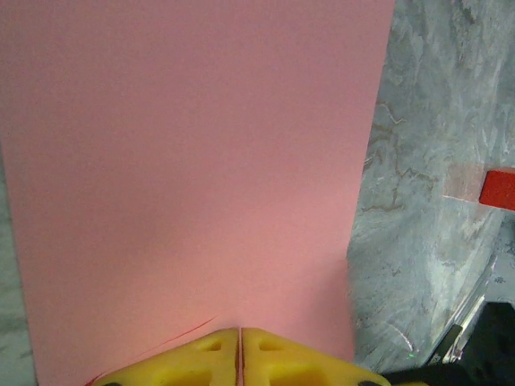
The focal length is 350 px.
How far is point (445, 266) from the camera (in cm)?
27.6
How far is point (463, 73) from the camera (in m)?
0.173
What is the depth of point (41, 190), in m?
0.050
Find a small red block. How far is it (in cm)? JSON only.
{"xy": [498, 193], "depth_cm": 29.2}
